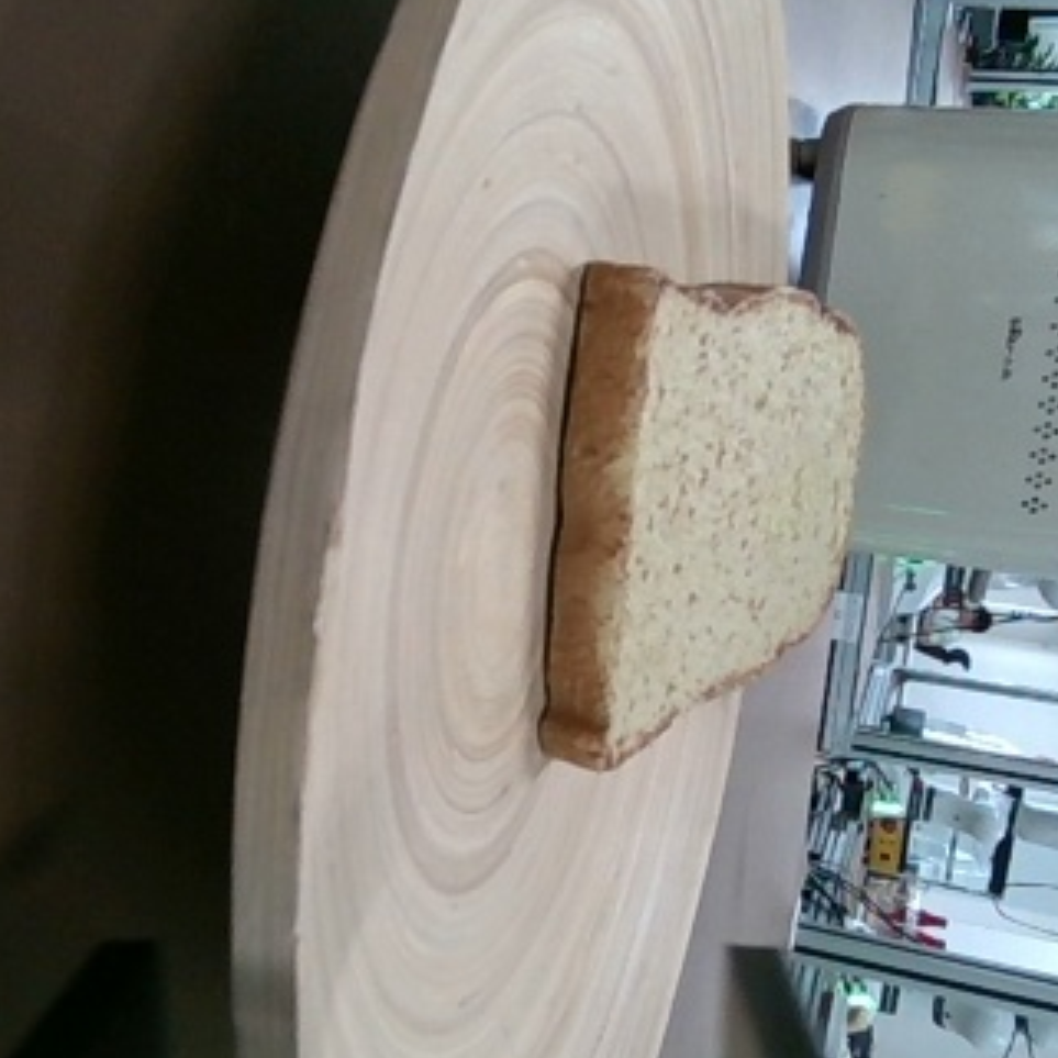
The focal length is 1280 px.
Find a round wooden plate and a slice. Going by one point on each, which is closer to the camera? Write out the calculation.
Round wooden plate: pixel (463, 911), depth ≈ 25.9 cm
Slice: pixel (713, 430), depth ≈ 31.4 cm
Comparison: 25.9 < 31.4
Answer: round wooden plate
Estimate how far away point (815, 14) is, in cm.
67.1
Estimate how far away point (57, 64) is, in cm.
14.2
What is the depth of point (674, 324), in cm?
28.3
